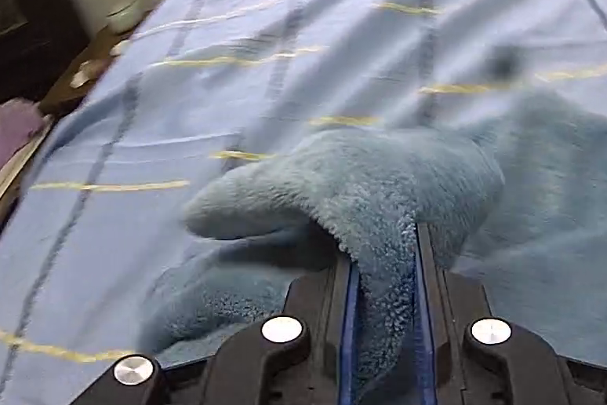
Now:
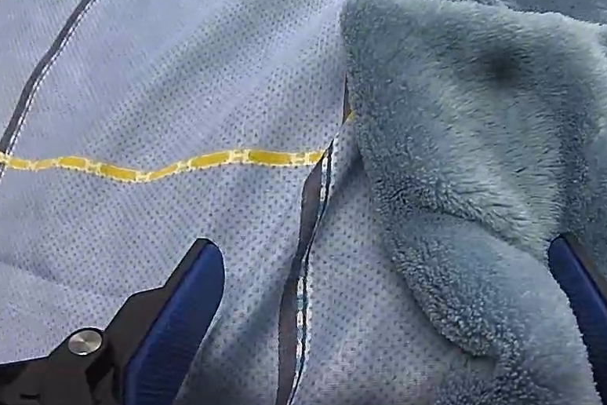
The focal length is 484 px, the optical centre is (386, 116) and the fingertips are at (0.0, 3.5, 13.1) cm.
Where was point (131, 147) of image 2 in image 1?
[82, 343]
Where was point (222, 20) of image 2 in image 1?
[129, 265]
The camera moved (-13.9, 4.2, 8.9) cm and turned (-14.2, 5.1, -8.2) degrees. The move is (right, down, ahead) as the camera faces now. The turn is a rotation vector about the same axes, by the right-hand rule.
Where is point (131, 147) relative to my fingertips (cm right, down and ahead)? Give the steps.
Match in image 1: (82, 343)
Lens distortion: too large to triangulate
Depth ≈ 15.6 cm
Right of the camera ≈ -9.1 cm
Down from the camera ≈ 1.1 cm
From the fingertips = (right, down, depth) - fingertips = (-9.1, 1.1, 15.6) - (0.0, 3.5, 13.1) = (-9.1, -2.4, 2.5) cm
Between the fingers? no
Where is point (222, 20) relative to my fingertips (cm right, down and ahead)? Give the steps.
Match in image 1: (129, 265)
Lens distortion: too large to triangulate
Depth ≈ 19.2 cm
Right of the camera ≈ -6.9 cm
Down from the camera ≈ -4.0 cm
From the fingertips = (right, down, depth) - fingertips = (-6.9, -4.0, 19.2) - (0.0, 3.5, 13.1) = (-6.9, -7.5, 6.1) cm
Between the fingers? no
